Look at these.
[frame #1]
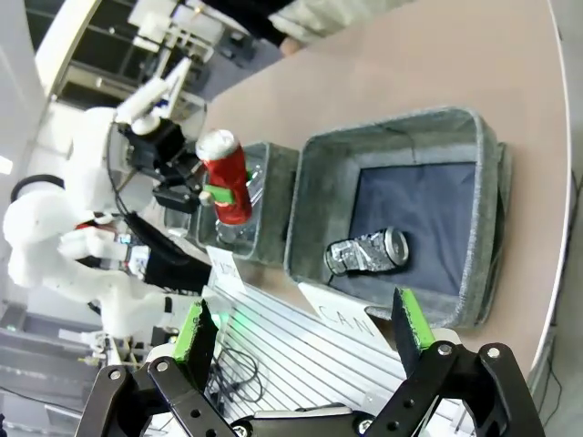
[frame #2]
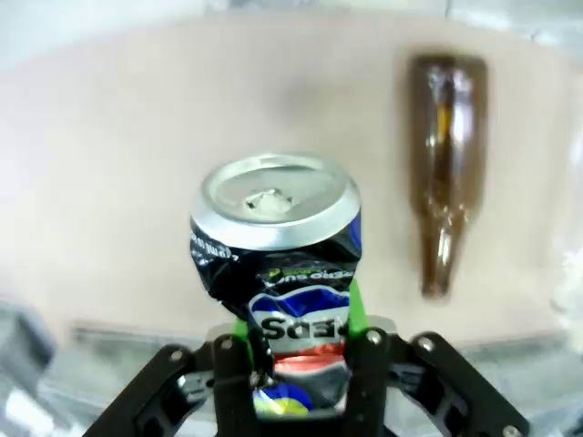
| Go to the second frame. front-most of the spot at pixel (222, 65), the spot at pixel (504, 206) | The spot at pixel (222, 65). |
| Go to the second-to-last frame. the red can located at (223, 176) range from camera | 393 mm. |
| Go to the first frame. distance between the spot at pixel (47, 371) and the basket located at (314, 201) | 4720 mm. |
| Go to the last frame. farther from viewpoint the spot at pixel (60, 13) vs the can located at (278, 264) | The spot at pixel (60, 13). |
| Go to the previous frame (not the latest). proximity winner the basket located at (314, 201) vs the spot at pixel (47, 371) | The basket located at (314, 201). |
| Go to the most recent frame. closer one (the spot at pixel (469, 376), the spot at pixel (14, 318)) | The spot at pixel (469, 376). |
